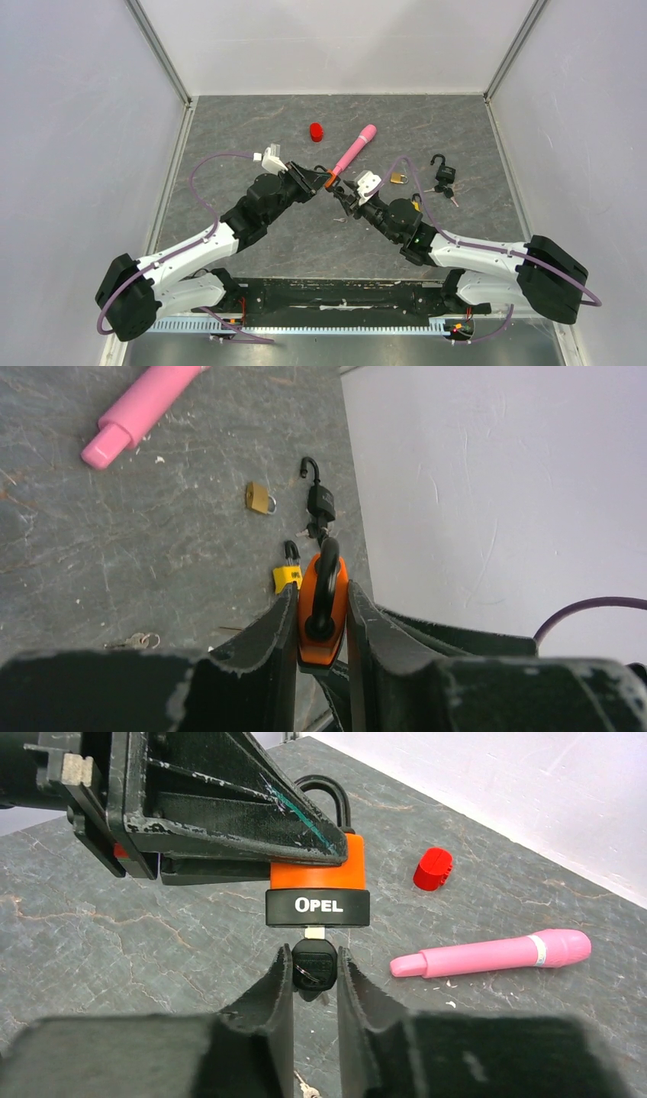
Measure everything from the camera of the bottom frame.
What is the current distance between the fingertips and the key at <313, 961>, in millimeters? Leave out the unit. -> 13
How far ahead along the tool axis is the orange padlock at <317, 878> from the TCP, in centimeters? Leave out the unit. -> 2.1
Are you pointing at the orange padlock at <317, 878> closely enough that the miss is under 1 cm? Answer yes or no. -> no
